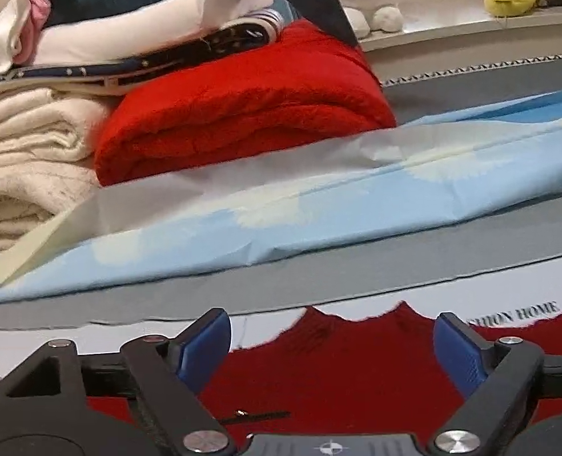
**Depth reading at the thin black strip located at x=256, y=417?**
About 14.8 in

**Depth reading at the light blue folded sheet located at x=394, y=182?**
About 25.3 in

**Depth reading at the spot at x=301, y=366?**
About 16.1 in

**Depth reading at the spot at x=133, y=372?**
About 3.2 in

**Depth reading at the spot at x=217, y=132?**
About 28.1 in

**Depth reading at the spot at x=32, y=168?**
About 33.4 in

**Tell me the distance between the spot at x=217, y=132 and the light blue folded sheet located at x=394, y=182.**
About 12.1 in

**Can you tell how far the spot at x=381, y=287 is from the camera?**
About 19.3 in

